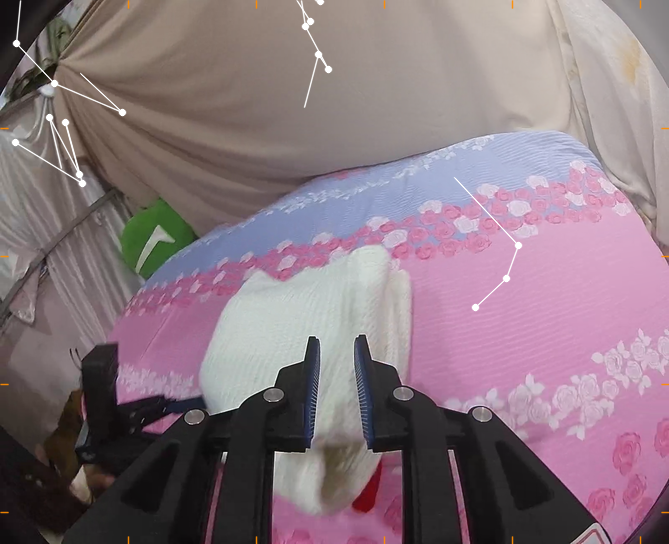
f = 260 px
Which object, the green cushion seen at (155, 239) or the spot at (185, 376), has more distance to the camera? The green cushion seen at (155, 239)
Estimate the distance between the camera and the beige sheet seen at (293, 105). Roughly 17.6 inches
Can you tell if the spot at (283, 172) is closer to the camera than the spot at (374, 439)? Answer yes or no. No
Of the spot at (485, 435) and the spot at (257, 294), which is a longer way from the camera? The spot at (257, 294)
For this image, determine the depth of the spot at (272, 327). Roughly 9.7 inches
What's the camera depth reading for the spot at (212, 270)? Roughly 22.5 inches
